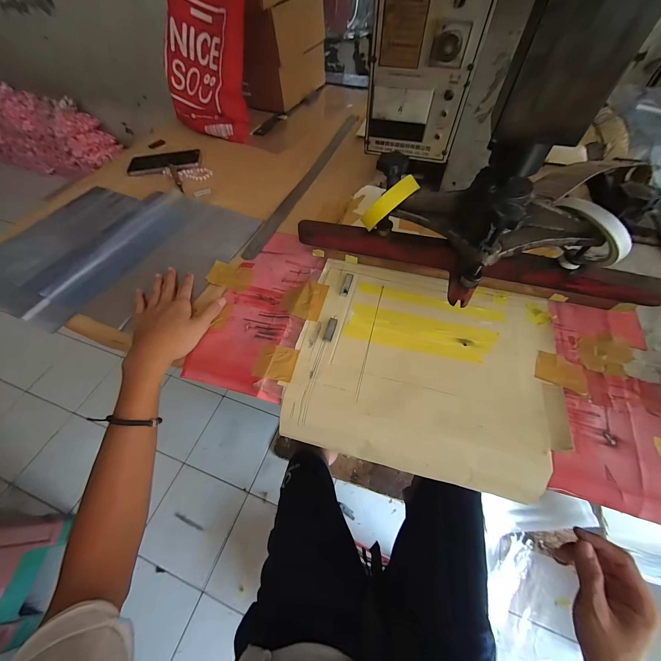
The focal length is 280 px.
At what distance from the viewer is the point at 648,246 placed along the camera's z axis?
0.508 meters

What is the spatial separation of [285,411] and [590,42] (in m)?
0.415

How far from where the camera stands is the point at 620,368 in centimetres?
36.0

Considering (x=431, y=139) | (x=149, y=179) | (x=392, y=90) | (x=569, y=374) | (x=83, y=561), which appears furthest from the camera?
(x=149, y=179)

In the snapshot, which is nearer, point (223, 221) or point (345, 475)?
point (223, 221)

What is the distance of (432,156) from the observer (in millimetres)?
524

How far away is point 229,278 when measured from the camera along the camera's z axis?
0.460 metres

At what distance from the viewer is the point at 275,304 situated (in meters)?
0.426

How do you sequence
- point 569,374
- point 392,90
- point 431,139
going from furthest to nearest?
point 431,139
point 392,90
point 569,374

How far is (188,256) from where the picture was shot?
0.497 m

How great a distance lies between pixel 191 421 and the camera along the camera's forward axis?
114.4 centimetres

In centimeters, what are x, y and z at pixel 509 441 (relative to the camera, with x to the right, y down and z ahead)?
(20.0, 12.5, 31.1)

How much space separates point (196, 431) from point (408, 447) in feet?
3.551

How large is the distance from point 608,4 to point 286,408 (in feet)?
1.387

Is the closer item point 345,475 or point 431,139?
point 431,139

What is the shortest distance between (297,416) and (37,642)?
0.892 feet

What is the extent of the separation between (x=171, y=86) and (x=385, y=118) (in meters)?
0.637

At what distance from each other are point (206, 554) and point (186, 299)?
104.6cm

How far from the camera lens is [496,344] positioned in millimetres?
382

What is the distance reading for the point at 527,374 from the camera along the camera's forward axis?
0.359m

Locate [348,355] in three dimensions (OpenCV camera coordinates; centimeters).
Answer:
(2.5, 3.4, 37.6)

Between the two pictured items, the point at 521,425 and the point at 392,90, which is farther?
the point at 392,90

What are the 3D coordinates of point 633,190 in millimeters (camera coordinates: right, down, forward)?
(302, -139, 278)
